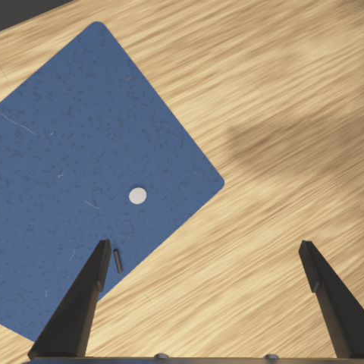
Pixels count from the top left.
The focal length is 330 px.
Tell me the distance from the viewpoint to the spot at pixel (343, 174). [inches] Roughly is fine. About 18 in.
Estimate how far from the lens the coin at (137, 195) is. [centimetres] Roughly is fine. About 36 cm.
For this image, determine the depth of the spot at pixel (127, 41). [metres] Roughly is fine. About 0.31 m.
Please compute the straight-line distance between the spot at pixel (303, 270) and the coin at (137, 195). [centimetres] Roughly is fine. About 31 cm.
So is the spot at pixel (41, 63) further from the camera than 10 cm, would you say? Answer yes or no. Yes.
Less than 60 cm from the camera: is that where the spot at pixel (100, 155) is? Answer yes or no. Yes.
